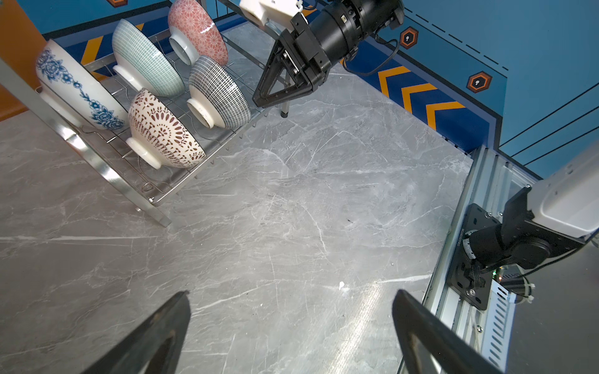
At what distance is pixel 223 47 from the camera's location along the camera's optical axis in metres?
0.380

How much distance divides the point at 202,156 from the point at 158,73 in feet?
0.493

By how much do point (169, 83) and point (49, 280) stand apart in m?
0.300

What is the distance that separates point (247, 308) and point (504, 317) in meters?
0.442

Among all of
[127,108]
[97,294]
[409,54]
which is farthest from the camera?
[409,54]

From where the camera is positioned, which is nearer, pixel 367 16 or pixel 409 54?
pixel 367 16

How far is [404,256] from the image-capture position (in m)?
0.381

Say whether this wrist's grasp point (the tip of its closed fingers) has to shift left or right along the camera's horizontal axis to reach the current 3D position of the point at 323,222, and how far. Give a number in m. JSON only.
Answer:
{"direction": "right", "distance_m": 0.055}

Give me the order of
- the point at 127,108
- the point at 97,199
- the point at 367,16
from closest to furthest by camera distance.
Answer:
the point at 367,16
the point at 97,199
the point at 127,108

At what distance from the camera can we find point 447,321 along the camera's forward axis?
0.343 m

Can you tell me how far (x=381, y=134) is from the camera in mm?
512

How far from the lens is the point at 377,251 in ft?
1.227

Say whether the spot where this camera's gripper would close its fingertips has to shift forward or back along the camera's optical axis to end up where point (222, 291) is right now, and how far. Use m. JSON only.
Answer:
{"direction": "forward", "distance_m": 0.204}

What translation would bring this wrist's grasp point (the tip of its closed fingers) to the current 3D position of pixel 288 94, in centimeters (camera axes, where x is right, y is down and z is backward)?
(-0.6, -16.2, -18.4)

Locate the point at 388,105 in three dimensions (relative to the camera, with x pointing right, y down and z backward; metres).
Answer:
(0.260, -0.200, -0.571)

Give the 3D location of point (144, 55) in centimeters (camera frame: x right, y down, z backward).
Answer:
(-21.4, -17.4, -30.4)

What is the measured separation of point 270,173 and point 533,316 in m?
0.539

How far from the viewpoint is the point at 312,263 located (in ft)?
1.121

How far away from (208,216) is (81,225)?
0.171 metres

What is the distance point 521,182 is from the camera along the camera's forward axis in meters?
0.536

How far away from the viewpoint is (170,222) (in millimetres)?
327

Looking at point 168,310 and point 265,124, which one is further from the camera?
point 265,124

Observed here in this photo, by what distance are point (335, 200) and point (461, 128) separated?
1.526 ft

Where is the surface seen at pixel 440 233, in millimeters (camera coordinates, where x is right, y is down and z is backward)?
(294, 93, -418)

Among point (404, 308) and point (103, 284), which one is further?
point (103, 284)

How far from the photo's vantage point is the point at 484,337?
34.4cm

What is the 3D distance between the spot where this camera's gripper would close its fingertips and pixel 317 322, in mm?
255
